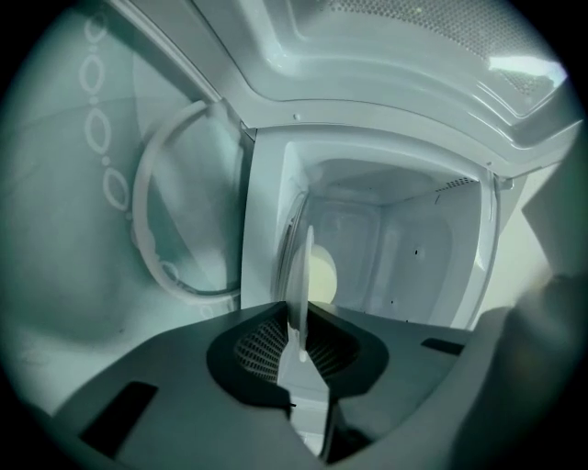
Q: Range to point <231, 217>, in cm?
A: 11.6 centimetres, roughly.
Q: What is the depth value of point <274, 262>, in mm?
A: Roughly 111 millimetres from the viewpoint.
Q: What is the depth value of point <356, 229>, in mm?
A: Maybe 321 millimetres.
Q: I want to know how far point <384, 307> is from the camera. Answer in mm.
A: Its depth is about 244 millimetres.
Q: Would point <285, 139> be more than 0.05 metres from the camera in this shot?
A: Yes
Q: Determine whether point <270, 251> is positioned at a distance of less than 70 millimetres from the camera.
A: No
